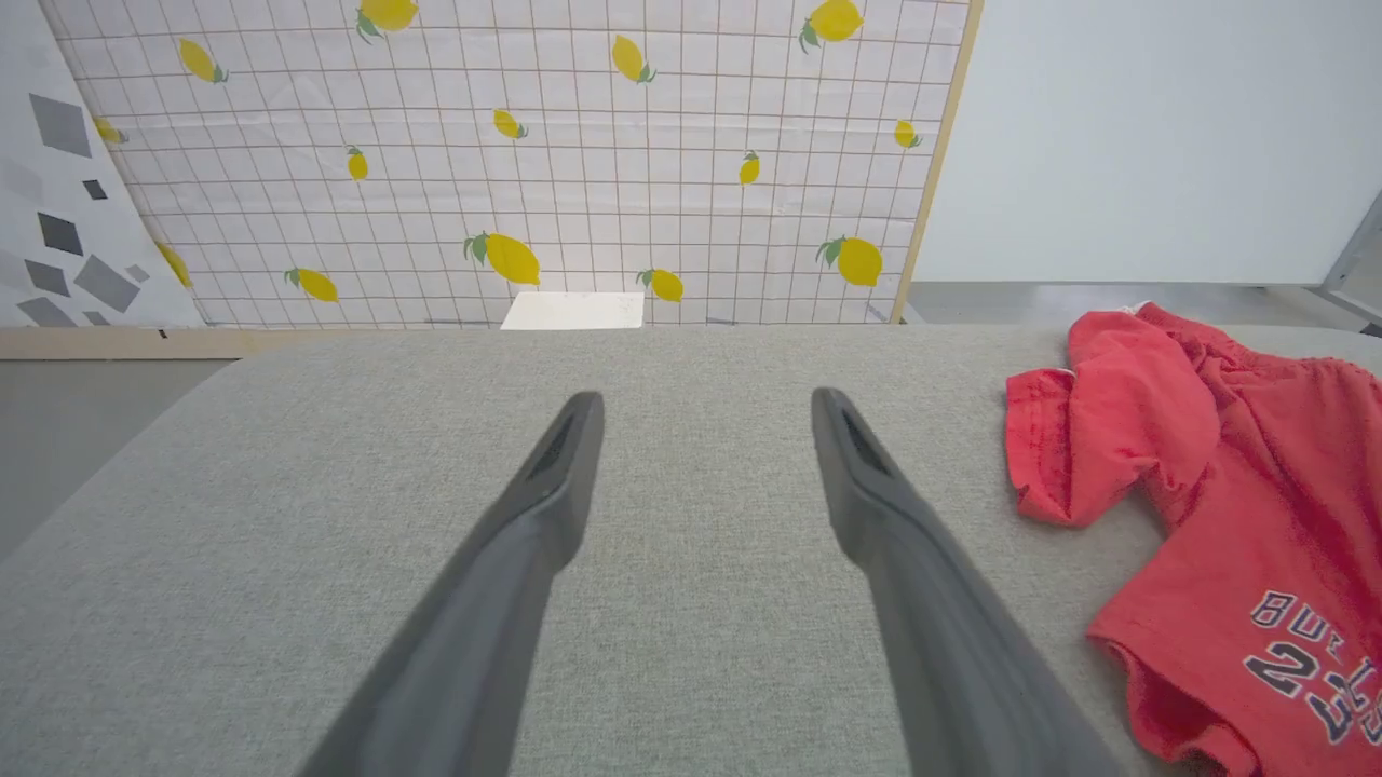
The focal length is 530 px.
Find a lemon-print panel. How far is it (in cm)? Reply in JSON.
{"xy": [539, 163], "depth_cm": 80.2}
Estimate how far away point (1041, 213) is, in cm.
108.1
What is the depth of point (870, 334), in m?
0.42
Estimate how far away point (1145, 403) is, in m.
0.28
